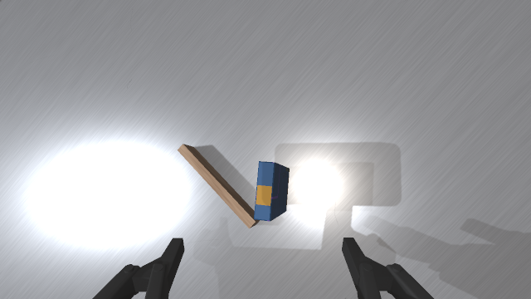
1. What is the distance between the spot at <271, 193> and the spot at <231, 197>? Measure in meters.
0.075 meters
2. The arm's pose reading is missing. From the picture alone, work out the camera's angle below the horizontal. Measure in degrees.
75°
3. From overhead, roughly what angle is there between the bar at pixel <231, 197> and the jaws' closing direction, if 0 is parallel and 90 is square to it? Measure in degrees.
44°
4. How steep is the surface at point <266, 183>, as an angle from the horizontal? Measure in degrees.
0°
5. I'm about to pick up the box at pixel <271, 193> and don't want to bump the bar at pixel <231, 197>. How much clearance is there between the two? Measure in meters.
0.016 meters
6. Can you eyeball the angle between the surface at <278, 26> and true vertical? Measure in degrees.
90°
